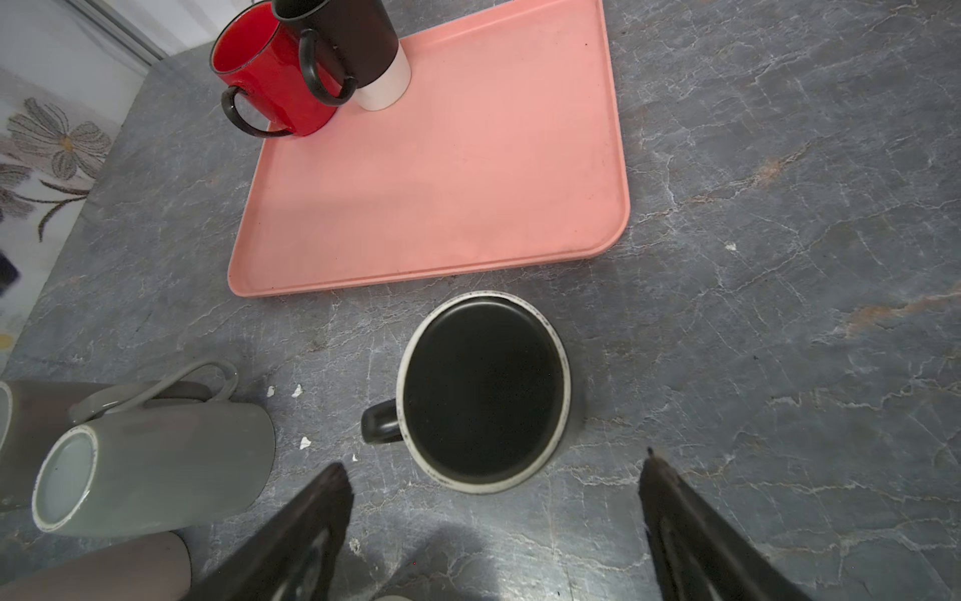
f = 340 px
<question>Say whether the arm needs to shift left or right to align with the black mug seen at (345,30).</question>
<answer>Left.</answer>
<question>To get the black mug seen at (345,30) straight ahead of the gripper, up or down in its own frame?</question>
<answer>Up.</answer>
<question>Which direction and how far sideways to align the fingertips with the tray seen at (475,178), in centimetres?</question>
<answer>Left 1.2 cm.</answer>
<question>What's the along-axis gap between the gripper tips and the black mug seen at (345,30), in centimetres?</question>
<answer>29.0 cm.</answer>
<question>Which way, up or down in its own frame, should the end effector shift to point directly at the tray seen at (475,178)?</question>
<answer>Up.</answer>
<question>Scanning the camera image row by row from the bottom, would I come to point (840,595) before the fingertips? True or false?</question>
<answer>True.</answer>
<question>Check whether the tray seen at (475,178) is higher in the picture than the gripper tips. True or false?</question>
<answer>True.</answer>
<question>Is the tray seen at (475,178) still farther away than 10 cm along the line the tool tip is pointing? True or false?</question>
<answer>True.</answer>
